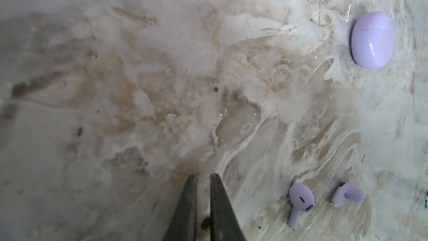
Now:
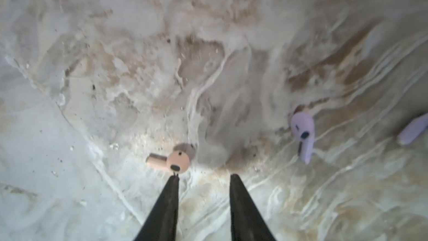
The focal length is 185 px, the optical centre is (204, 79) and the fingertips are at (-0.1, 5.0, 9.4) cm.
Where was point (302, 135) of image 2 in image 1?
[308, 207]
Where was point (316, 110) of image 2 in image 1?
[302, 180]
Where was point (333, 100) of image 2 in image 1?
[311, 171]
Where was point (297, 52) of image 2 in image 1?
[302, 129]
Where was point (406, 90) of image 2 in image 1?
[338, 167]
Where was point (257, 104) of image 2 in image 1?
[271, 173]
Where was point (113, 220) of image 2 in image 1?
out of view
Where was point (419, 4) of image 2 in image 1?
[349, 112]
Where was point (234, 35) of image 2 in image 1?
[270, 103]
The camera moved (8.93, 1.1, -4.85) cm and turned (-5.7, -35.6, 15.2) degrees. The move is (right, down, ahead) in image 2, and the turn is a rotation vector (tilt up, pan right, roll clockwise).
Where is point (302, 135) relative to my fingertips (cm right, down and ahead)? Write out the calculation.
Same point in image 1: (308, 207)
Lens distortion: small
Corrected for the turn = (308, 207) rotated by (5.7, 35.6, -15.2) degrees = (655, 220)
Shift in x = 655 - 302 = 353 px
Pixels from centre = 655 - 204 = 451 px
Depth = (focal length × move right - pixels from centre × move ahead) / shift = (185 × 8.93 - 451 × (-4.85)) / 353 = (1652.05 - (-2187.35)) / 353 = 3839.4 / 353 = 10.9 cm
Right of the camera ≈ 5.8 cm
Down from the camera ≈ 3.1 cm
From the fingertips = (right, down, depth) - fingertips = (5.8, 3.1, 10.9) - (-0.1, 5.0, 9.4) = (5.9, -1.9, 1.5) cm
If I closed now, would that point be between the fingertips? no
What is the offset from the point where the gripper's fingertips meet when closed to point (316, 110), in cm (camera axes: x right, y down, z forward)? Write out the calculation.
Same point in image 1: (302, 180)
Lens distortion: small
Corrected for the turn = (302, 180) rotated by (5.7, 35.6, -15.2) degrees = (616, 167)
Shift in x = 616 - 316 = 300 px
Pixels from centre = 616 - 204 = 412 px
Depth = (focal length × move right - pixels from centre × move ahead) / shift = (185 × 8.93 - 412 × (-4.85)) / 300 = (1652.05 - (-1998.2)) / 300 = 3650.25 / 300 = 12.2 cm
Right of the camera = (x - centre x) × depth / focal length = (316 - 204) × 12.2 / 185 = 7.4 cm
Down from the camera = (y - centre y) × depth / focal length = (110 - 79) × 12.2 / 185 = 2.0 cm
From the fingertips = (right, down, depth) - fingertips = (7.4, 2.0, 12.2) - (-0.1, 5.0, 9.4) = (7.5, -3.0, 2.8) cm
If I closed now, would that point be between the fingertips? no
